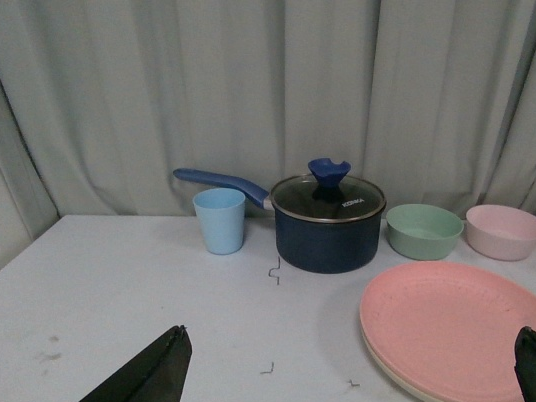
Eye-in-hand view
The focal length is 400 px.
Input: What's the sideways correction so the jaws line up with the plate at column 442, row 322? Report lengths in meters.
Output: 0.152 m right
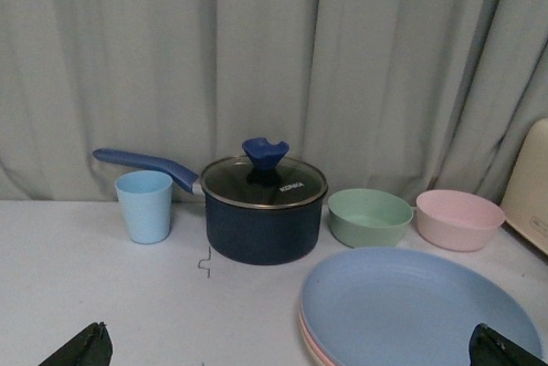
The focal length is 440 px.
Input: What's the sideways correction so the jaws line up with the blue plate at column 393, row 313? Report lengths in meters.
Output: 0.159 m right
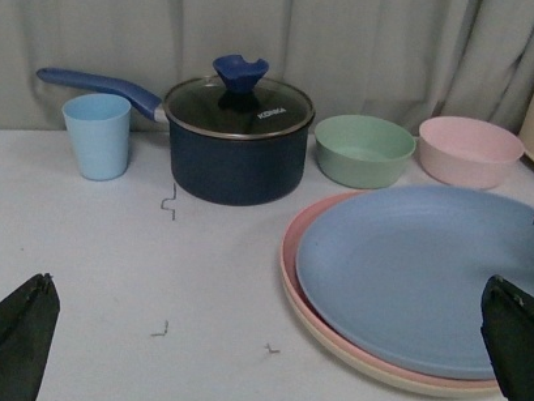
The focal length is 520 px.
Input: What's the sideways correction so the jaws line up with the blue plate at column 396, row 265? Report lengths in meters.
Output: 0.161 m right
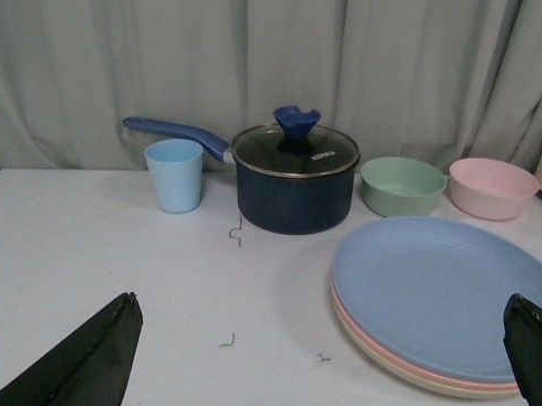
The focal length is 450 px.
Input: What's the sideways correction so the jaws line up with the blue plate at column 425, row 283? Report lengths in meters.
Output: 0.156 m right
